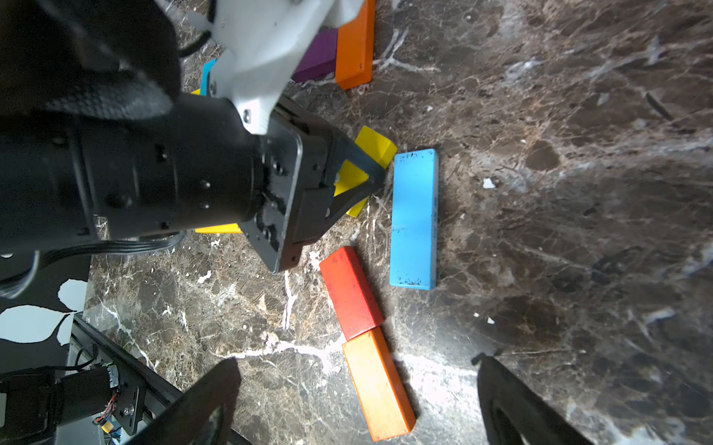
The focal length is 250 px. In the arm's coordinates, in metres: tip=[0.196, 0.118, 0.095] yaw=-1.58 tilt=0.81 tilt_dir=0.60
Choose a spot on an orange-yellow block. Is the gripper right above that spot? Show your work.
Orange-yellow block: pixel (390, 416)
Going straight down, the gripper lands at: (422, 328)
Gap right in the image ≈ -0.020 m
Gap up in the image ≈ -0.050 m
Image right, in the arm's axes = (cos(yaw), sin(yaw)) = (cos(-1.58), sin(-1.58)) = (-0.009, -1.000)
Image up, in the arm's axes = (-sin(yaw), cos(yaw)) = (1.000, -0.009)
Move = gap right × image right + gap up × image up = -0.020 × (-0.009, -1.000) + (-0.050) × (1.000, -0.009) = (-0.050, 0.020) m
Goal = tip + move = (0.196, 0.118) + (-0.050, 0.020) = (0.146, 0.138) m
Length of the move = √((-0.050)² + 0.020²) = 0.054 m
Lined up (within 0.02 m)? 0.054 ≥ 0.02, so no
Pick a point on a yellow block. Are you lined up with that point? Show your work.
Yellow block: pixel (372, 142)
Going straight down, the gripper lands at: (422, 328)
Gap right in the image ≈ -0.026 m
Gap up in the image ≈ 0.126 m
Image right, in the arm's axes = (cos(yaw), sin(yaw)) = (cos(-1.58), sin(-1.58)) = (-0.009, -1.000)
Image up, in the arm's axes = (-sin(yaw), cos(yaw)) = (1.000, -0.009)
Move = gap right × image right + gap up × image up = -0.026 × (-0.009, -1.000) + 0.126 × (1.000, -0.009) = (0.126, 0.025) m
Goal = tip + move = (0.196, 0.118) + (0.126, 0.025) = (0.322, 0.143) m
Length of the move = √(0.126² + 0.025²) = 0.128 m
Lined up (within 0.02 m)? 0.128 ≥ 0.02, so no
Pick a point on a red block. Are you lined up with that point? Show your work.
Red block: pixel (357, 311)
Going straight down, the gripper lands at: (422, 328)
Gap right in the image ≈ -0.043 m
Gap up in the image ≈ 0.010 m
Image right, in the arm's axes = (cos(yaw), sin(yaw)) = (cos(-1.58), sin(-1.58)) = (-0.009, -1.000)
Image up, in the arm's axes = (-sin(yaw), cos(yaw)) = (1.000, -0.009)
Move = gap right × image right + gap up × image up = -0.043 × (-0.009, -1.000) + 0.010 × (1.000, -0.009) = (0.010, 0.043) m
Goal = tip + move = (0.196, 0.118) + (0.010, 0.043) = (0.206, 0.161) m
Length of the move = √(0.010² + 0.043²) = 0.044 m
Lined up (within 0.02 m)? 0.044 ≥ 0.02, so no
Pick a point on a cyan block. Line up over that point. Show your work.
Cyan block: pixel (414, 217)
Going straight down, the gripper lands at: (422, 328)
Gap right in the image ≈ 0.002 m
Gap up in the image ≈ 0.069 m
Image right, in the arm's axes = (cos(yaw), sin(yaw)) = (cos(-1.58), sin(-1.58)) = (-0.009, -1.000)
Image up, in the arm's axes = (-sin(yaw), cos(yaw)) = (1.000, -0.009)
Move = gap right × image right + gap up × image up = 0.002 × (-0.009, -1.000) + 0.069 × (1.000, -0.009) = (0.069, -0.003) m
Goal = tip + move = (0.196, 0.118) + (0.069, -0.003) = (0.265, 0.115) m
Length of the move = √(0.069² + (-0.003)²) = 0.069 m
Already lined up (within 0.02 m)? 0.069 ≥ 0.02, so no
